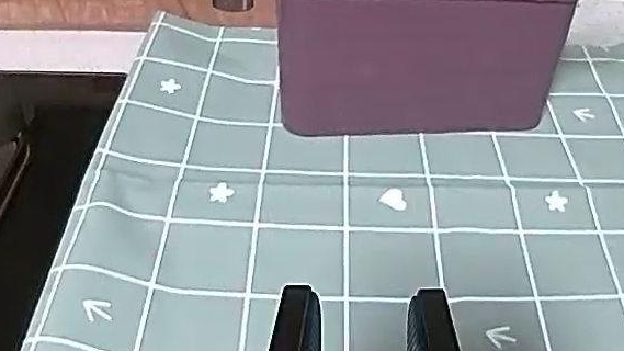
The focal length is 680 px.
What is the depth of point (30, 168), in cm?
38.6
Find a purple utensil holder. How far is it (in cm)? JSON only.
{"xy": [395, 58], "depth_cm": 40.8}
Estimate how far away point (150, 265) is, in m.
0.338
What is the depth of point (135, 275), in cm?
32.9
